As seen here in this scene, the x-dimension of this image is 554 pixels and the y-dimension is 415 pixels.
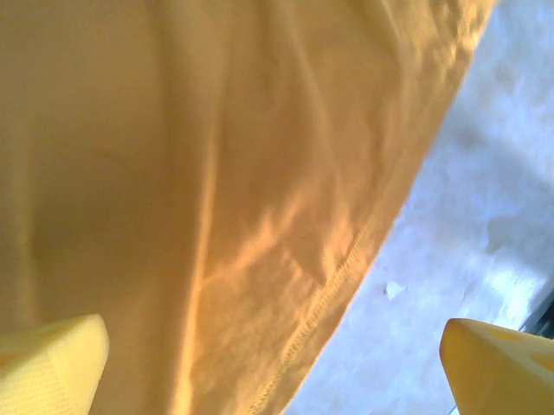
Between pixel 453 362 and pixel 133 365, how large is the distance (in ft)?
0.485

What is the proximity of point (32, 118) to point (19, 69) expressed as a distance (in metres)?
0.024

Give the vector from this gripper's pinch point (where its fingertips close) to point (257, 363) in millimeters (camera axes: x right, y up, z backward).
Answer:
(-9, -53, -99)

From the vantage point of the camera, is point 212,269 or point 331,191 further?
point 331,191

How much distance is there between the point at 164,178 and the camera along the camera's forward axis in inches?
7.01

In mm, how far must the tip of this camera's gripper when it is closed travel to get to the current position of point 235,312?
101

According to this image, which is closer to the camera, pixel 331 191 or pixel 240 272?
pixel 240 272

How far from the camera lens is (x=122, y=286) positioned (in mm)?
171

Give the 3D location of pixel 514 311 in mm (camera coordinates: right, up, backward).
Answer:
(194, -81, -268)

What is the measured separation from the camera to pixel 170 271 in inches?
7.01

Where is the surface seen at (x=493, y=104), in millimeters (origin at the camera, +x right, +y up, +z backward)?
(179, 86, -271)

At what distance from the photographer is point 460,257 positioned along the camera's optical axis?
9.89 inches

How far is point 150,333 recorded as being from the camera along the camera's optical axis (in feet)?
0.571

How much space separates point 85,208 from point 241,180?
8.1 centimetres

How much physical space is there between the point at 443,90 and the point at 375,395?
222 mm

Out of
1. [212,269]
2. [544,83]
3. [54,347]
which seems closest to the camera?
[54,347]

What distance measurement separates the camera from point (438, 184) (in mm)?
247

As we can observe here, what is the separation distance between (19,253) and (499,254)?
316 millimetres

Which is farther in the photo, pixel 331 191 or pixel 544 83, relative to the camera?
pixel 544 83

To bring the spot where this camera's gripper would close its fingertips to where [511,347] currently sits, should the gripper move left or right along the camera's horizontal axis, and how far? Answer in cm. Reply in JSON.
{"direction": "right", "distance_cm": 5.1}

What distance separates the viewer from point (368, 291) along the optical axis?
223 millimetres

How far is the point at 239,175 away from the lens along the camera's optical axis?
0.194m

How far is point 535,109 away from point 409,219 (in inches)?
6.62

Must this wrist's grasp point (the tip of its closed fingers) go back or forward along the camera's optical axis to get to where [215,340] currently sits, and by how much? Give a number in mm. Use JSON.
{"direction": "forward", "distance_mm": 91}

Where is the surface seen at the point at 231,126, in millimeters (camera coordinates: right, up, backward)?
(-23, 48, -194)

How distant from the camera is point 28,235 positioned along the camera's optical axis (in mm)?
158

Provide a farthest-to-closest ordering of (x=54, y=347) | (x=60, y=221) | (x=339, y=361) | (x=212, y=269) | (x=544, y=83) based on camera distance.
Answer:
1. (x=544, y=83)
2. (x=339, y=361)
3. (x=212, y=269)
4. (x=60, y=221)
5. (x=54, y=347)
